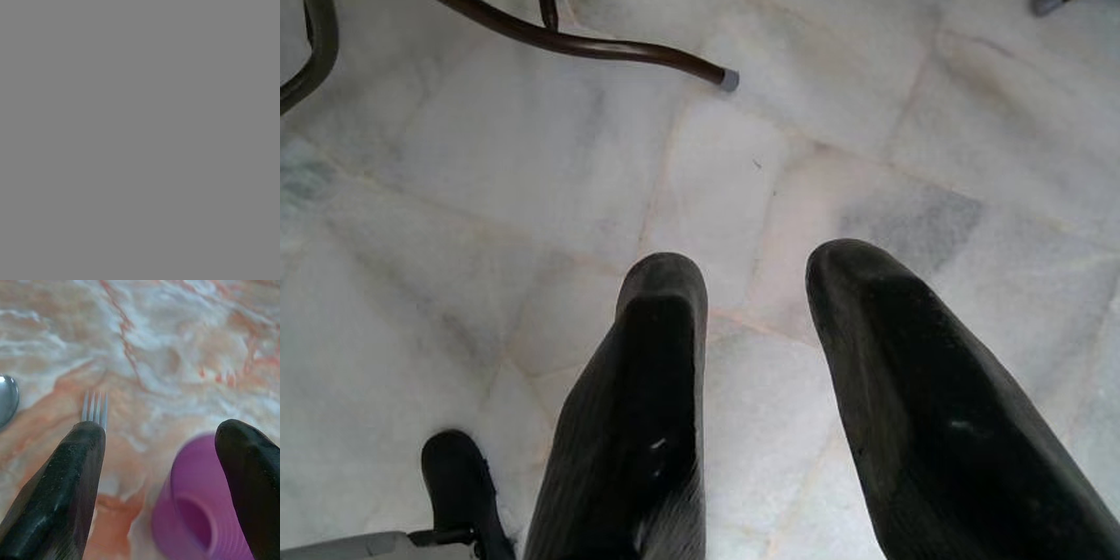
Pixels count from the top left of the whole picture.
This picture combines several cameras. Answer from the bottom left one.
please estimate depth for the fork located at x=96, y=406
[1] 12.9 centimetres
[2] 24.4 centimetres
[2] 24.4 centimetres
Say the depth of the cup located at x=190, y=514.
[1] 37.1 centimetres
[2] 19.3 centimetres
[2] 19.3 centimetres
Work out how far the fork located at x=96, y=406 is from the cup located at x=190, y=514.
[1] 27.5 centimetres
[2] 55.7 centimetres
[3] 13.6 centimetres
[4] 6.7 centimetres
[3] 13.6 centimetres
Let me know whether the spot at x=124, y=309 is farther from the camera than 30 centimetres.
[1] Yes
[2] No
[1] Yes
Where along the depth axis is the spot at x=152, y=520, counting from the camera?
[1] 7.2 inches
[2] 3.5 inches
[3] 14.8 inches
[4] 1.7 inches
[1] 7.2 inches
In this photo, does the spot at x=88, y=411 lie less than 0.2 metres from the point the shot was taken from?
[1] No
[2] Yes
[1] No
